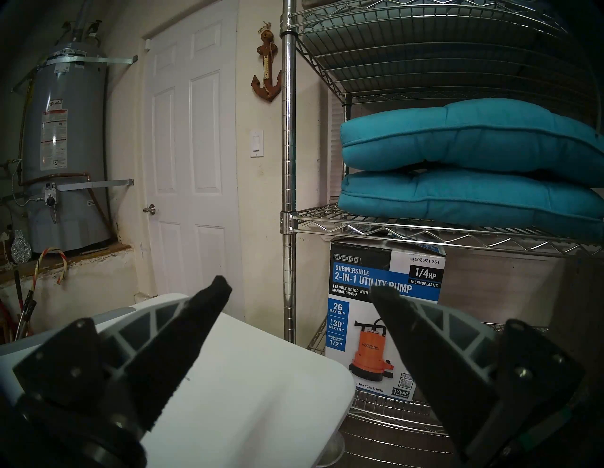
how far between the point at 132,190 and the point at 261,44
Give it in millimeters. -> 1236 mm
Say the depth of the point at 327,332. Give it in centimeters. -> 47.8 cm
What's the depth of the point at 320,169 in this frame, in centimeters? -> 90.7 cm
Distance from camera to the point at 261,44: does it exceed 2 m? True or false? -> False
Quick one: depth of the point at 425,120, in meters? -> 0.311 m
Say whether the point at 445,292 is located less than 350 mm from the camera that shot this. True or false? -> False
